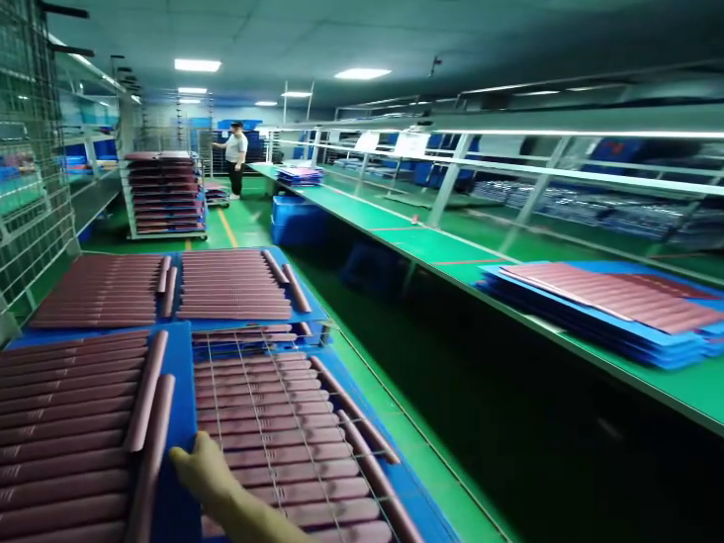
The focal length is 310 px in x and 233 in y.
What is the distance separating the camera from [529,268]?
1.631 m

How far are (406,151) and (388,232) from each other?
0.692 m

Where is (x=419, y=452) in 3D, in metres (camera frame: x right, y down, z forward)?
(0.176, 0.909, 1.520)

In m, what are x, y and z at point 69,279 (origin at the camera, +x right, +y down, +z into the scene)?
(-0.828, 0.056, 0.706)

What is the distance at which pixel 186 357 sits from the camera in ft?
1.761

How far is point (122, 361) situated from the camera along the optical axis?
49.1 cm

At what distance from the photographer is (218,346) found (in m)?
0.742

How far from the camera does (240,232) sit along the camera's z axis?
3.863 meters

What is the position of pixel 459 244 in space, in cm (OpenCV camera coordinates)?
(49.3, -21.0, 203.2)

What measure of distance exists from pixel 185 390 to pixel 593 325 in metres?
1.225

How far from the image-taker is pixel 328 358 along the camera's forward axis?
30.69 inches

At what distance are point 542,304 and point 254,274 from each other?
0.980 meters

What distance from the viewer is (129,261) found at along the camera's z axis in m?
0.866

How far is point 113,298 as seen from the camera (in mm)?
677

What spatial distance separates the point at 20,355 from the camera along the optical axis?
1.426 feet
